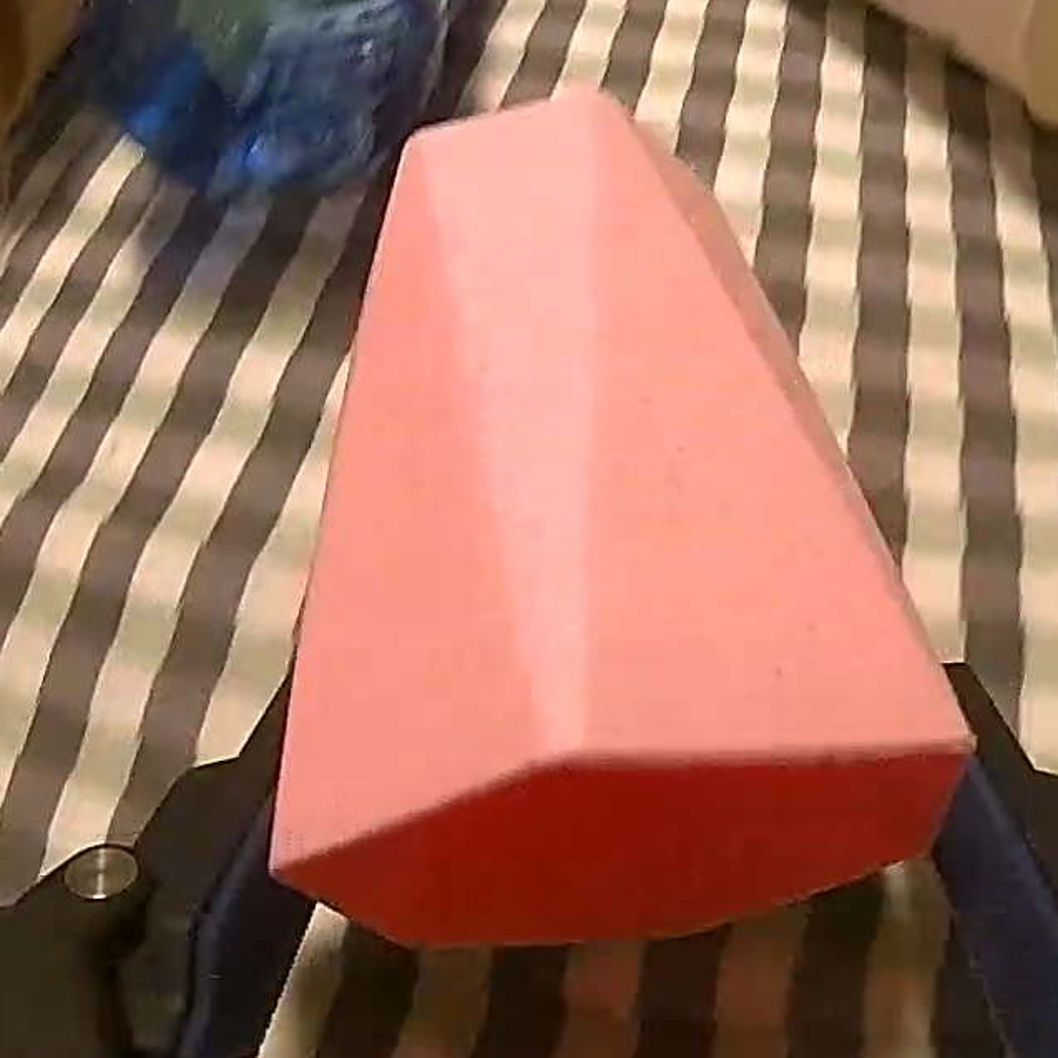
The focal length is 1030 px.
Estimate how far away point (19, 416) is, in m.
0.163
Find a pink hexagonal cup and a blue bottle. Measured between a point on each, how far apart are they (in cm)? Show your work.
Pink hexagonal cup: pixel (623, 675), depth ≈ 7.2 cm
Blue bottle: pixel (264, 9), depth ≈ 15.4 cm
Difference in the image plane ≈ 10.5 cm
Depth difference = 15.4 − 7.2 = 8.2 cm
Straight-line distance = √(difference in the image plane² + depth difference²) = √(10.5² + 8.2²) = 13.3 cm
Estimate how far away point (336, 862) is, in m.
0.074
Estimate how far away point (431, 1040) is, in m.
0.109
